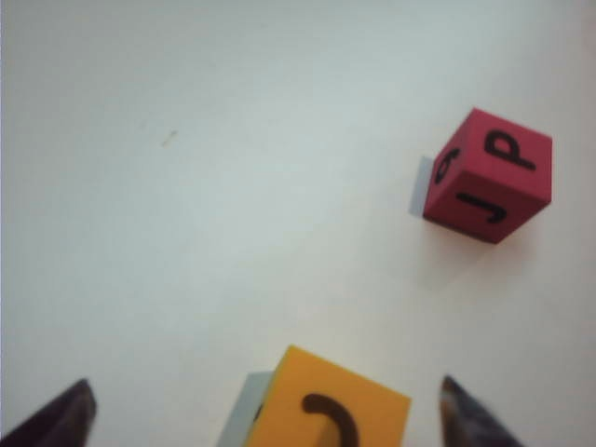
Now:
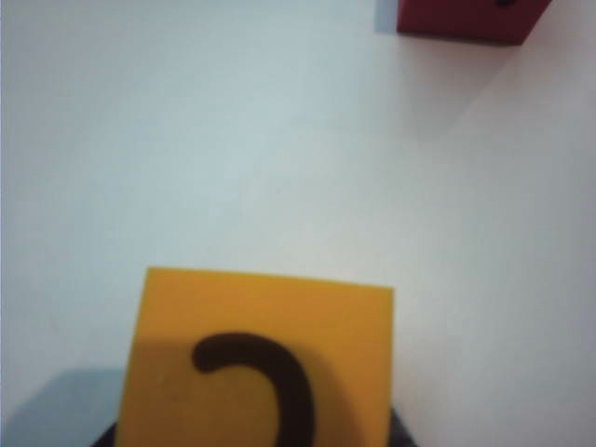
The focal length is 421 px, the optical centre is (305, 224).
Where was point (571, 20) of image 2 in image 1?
[530, 236]
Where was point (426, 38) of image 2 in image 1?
[440, 225]
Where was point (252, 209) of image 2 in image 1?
[318, 310]
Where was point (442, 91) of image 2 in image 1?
[445, 262]
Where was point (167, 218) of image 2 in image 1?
[263, 302]
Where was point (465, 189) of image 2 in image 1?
[451, 330]
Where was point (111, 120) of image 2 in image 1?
[238, 229]
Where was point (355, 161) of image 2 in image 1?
[386, 294]
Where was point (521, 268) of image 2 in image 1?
[479, 390]
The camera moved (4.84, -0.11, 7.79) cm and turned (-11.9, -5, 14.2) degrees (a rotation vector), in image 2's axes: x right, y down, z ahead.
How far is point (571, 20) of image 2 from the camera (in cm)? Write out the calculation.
Same point in image 1: (530, 236)
Lens distortion: small
Without the rotation = (530, 236) rotated by (11.9, 5, -14.2) degrees = (572, 81)
Shift in y = 81 - 20 = 61 px
Pixels from centre = 81 - 224 = -143 px
Depth = (focal length · move down - pixels from centre · move ahead) / shift = (421 · (-0.11) - (-143) · 7.79) / 61 = (-46.31 - (-1113.97)) / 61 = 1067.66 / 61 = 17.5 cm
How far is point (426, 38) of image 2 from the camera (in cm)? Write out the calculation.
Same point in image 1: (440, 225)
Lens distortion: small
Without the rotation = (440, 225) rotated by (11.9, 5, -14.2) degrees = (471, 95)
Shift in y = 95 - 38 = 57 px
Pixels from centre = 95 - 224 = -129 px
Depth = (focal length · move down - pixels from centre · move ahead) / shift = (421 · (-0.11) - (-129) · 7.79) / 57 = (-46.31 - (-1004.91)) / 57 = 958.6 / 57 = 16.8 cm
